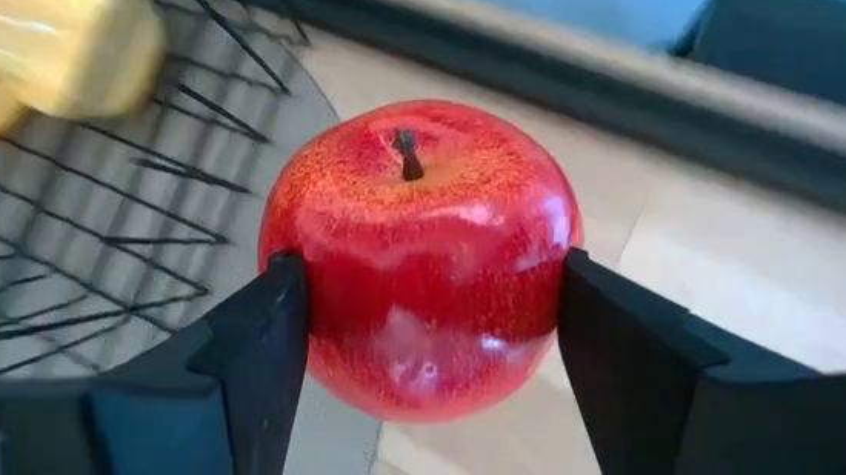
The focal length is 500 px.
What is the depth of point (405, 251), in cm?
8.8
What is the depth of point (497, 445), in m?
0.188
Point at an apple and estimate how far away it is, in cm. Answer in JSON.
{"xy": [422, 203], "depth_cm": 9.2}
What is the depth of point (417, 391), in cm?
9.3
